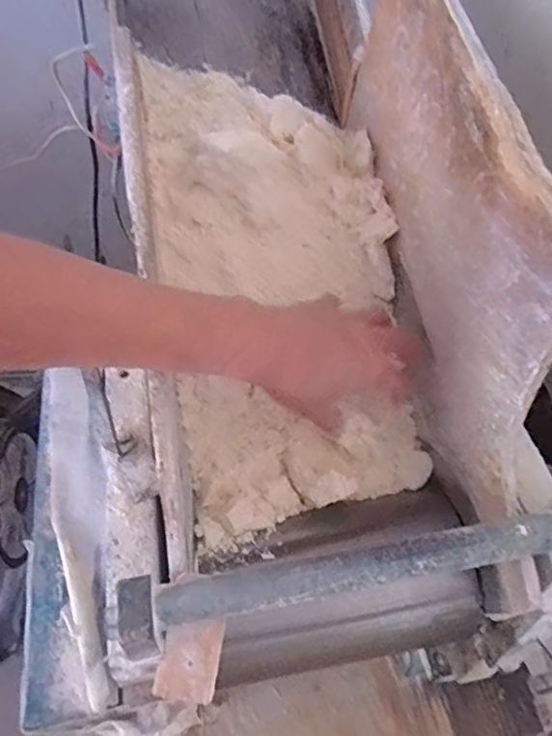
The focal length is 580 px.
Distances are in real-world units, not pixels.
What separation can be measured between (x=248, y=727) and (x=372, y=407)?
0.477 m

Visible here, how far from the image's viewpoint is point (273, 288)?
1.779 ft

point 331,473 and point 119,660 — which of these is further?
point 331,473

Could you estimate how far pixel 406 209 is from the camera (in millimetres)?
530

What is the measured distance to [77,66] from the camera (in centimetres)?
97.9

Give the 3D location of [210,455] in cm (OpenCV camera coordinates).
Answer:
(-5.7, 7.6, 50.8)

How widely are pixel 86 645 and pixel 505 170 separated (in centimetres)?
42.1

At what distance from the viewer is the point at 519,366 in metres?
0.381

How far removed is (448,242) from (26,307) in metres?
0.314

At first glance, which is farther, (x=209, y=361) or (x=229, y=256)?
(x=229, y=256)

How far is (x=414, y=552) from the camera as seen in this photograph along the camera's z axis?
37.1cm

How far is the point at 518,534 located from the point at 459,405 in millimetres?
119

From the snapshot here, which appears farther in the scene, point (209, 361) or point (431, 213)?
point (431, 213)

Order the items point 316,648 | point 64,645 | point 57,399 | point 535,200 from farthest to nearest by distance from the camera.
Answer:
point 57,399
point 316,648
point 64,645
point 535,200

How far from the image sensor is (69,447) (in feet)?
1.633

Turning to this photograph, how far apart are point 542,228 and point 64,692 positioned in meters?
0.421

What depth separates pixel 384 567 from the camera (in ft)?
1.192

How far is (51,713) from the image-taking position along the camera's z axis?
37.5 cm

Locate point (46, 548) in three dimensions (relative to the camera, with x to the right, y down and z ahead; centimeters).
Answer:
(-17.6, 13.8, 44.7)

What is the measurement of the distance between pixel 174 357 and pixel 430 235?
256 mm

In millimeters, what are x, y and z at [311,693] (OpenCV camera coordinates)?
(46, 421, 753)

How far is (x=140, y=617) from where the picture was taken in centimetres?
33.8

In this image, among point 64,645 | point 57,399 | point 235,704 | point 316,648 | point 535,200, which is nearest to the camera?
point 535,200
